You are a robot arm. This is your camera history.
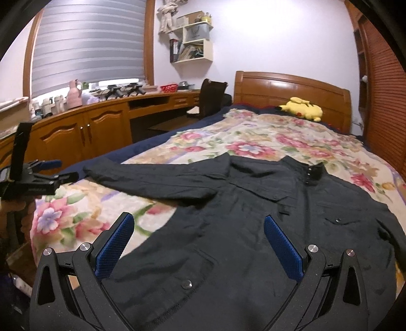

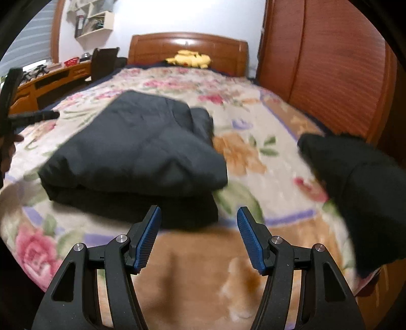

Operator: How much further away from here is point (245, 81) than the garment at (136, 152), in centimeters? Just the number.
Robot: 117.1
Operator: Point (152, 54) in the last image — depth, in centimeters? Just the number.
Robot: 147.8
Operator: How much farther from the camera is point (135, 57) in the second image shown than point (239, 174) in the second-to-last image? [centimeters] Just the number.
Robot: 105.8
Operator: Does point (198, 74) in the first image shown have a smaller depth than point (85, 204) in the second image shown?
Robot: no
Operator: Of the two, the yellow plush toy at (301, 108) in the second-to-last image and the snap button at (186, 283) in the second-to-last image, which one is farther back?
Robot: yellow plush toy
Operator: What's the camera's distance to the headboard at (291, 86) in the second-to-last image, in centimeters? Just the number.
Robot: 134.2
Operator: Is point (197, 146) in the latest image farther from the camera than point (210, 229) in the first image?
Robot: no
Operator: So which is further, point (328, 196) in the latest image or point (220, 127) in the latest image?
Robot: point (220, 127) in the latest image
